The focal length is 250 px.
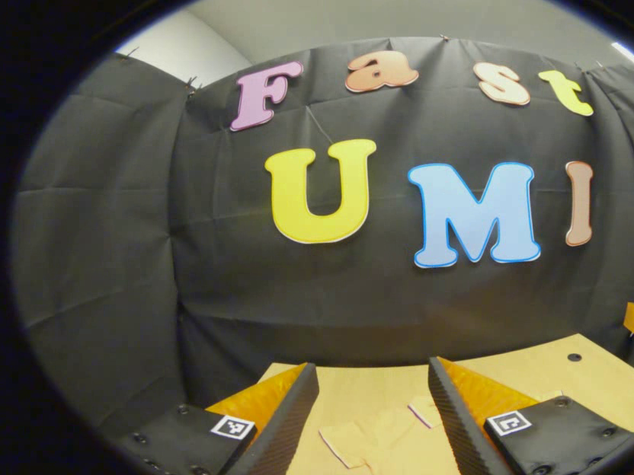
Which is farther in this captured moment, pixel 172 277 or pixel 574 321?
pixel 172 277

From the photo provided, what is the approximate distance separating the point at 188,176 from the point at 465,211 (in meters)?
1.146

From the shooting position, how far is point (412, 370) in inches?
24.33

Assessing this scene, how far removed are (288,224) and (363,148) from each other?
1.267ft

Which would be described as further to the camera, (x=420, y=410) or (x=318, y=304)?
(x=318, y=304)

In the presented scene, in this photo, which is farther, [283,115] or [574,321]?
[283,115]

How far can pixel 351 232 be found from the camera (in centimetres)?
75.0

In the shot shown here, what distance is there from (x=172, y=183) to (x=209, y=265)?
53.4 centimetres

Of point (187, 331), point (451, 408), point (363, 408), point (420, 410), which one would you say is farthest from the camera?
point (187, 331)

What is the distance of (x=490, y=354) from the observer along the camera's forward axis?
22.82 inches

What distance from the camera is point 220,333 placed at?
2.806 feet

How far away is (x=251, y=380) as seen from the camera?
0.826 meters

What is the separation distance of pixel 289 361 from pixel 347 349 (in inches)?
8.91

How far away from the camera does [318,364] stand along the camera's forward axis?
2.443ft

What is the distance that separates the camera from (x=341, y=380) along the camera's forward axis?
62.9cm

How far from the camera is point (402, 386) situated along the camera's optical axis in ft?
1.792

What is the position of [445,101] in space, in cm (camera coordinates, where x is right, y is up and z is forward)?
(44.3, 60.6, 69.7)

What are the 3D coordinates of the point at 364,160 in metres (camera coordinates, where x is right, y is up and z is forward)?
(0.148, 0.296, 0.769)

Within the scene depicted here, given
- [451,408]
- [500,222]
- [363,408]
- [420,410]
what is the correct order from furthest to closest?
1. [500,222]
2. [363,408]
3. [420,410]
4. [451,408]

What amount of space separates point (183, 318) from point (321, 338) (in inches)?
25.16

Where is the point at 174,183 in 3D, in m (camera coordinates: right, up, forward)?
(-0.715, 0.300, 1.023)

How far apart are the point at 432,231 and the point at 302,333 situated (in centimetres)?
56.5

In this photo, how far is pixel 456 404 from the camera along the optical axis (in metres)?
0.070
